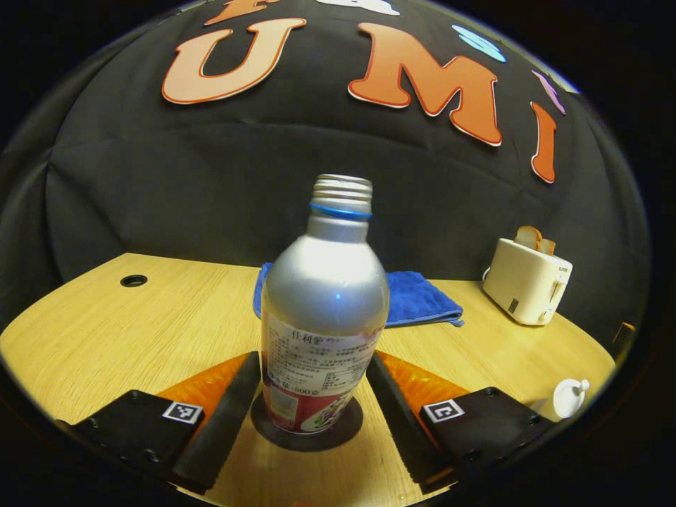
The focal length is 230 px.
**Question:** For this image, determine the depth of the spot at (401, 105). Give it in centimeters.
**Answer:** 32.4 centimeters

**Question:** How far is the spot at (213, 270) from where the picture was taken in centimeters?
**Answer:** 39.0 centimeters

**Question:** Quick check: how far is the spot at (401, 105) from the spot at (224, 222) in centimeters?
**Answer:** 42.4 centimeters

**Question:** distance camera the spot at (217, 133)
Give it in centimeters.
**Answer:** 30.1 centimeters

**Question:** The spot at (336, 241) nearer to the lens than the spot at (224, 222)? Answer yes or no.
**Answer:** yes

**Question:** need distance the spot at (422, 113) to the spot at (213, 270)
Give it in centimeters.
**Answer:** 54.2 centimeters

